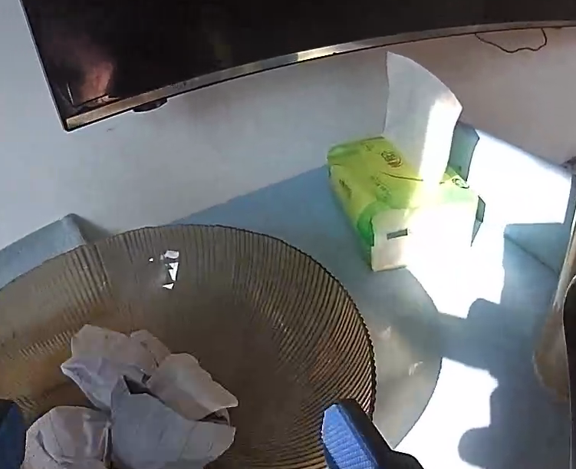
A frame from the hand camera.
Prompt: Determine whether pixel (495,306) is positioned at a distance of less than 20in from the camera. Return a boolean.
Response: True

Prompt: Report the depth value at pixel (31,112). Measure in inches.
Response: Estimated at 14.2in.

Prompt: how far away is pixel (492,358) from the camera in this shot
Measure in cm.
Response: Depth: 30.3cm.

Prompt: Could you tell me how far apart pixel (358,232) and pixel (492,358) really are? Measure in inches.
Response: 6.0in or so.

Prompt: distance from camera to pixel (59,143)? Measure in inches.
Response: I'd say 15.2in.

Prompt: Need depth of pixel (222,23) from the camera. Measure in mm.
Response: It's about 315mm away.

